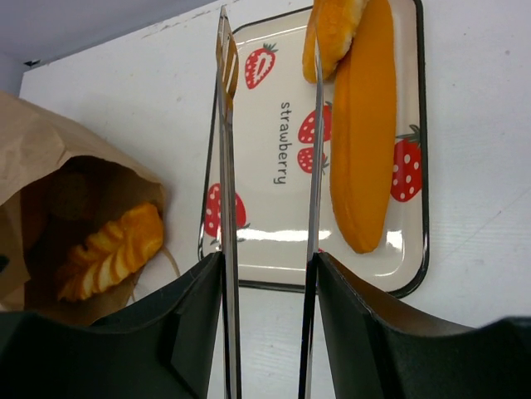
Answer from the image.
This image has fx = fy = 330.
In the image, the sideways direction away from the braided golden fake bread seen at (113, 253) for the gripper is right.
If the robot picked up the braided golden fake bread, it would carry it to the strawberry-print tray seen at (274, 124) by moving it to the right in the frame.
